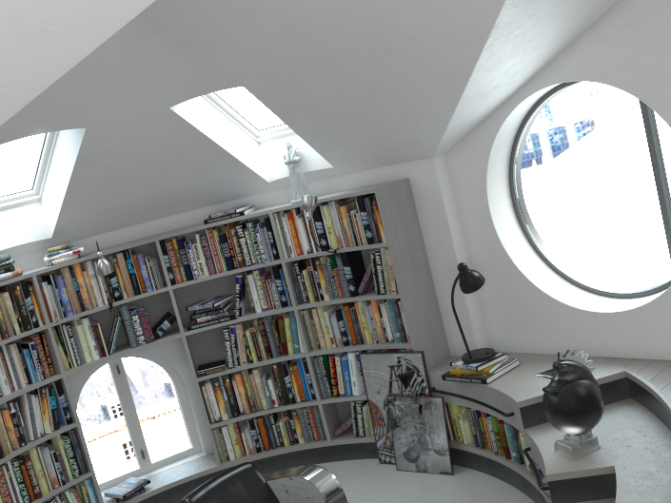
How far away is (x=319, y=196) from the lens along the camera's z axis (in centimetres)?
647

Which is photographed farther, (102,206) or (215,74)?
(102,206)

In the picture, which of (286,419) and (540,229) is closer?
(286,419)

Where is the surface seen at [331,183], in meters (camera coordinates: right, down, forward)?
(-0.03, -0.53, 6.51)

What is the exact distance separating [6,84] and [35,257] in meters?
4.28

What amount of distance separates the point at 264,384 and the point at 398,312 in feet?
4.27

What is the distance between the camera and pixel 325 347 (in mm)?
6543

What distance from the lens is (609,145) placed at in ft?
79.5

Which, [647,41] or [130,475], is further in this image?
[130,475]

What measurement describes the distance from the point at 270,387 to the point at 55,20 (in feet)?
15.6

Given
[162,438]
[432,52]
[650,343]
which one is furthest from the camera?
[162,438]

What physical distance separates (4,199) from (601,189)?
21010 millimetres

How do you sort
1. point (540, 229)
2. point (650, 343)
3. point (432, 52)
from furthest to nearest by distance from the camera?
point (540, 229) > point (650, 343) > point (432, 52)

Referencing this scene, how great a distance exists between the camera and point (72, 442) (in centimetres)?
621

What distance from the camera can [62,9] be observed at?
7.20 feet

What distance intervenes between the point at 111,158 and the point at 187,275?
3.77 feet

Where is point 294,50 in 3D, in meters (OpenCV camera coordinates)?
(-0.23, -1.11, 4.67)

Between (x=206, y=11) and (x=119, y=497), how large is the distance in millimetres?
3856

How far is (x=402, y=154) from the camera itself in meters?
5.92

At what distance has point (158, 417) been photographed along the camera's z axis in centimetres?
3276

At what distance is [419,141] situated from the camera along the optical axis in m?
5.62

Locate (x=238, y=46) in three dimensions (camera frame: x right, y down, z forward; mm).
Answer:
(-548, -1160, 4748)

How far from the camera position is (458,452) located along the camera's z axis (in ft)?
19.6
